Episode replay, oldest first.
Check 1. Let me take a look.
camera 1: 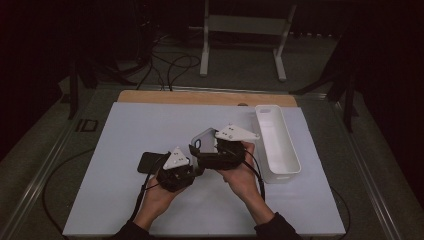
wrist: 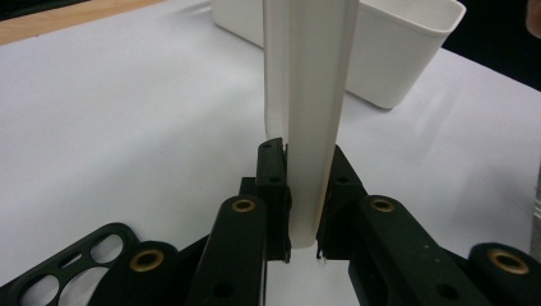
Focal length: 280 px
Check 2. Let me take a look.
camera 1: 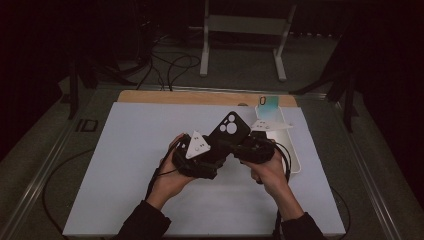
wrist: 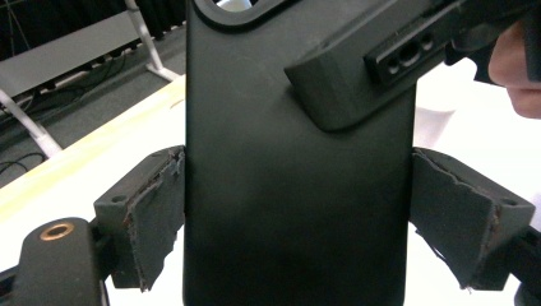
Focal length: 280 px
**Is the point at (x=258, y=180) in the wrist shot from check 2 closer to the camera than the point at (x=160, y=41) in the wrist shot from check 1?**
Yes.

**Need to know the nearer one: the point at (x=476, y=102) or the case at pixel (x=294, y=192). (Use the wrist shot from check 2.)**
case at pixel (x=294, y=192)

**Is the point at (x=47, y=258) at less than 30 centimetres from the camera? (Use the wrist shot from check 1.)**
Yes.

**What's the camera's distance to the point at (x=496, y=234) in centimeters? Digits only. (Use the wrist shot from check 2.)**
6.1

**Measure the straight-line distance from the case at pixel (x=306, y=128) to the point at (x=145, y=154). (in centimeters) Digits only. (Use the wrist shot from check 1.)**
19.1

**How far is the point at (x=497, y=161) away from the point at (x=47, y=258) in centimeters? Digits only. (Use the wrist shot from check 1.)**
38.7

